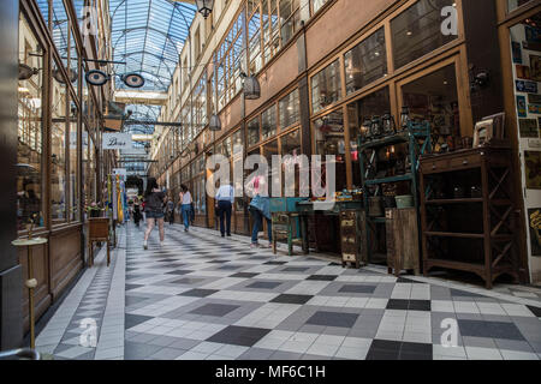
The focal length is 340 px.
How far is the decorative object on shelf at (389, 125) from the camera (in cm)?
413.3
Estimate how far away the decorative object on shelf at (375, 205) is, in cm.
427.7
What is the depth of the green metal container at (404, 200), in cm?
380.5
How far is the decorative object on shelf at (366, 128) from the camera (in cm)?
442.2
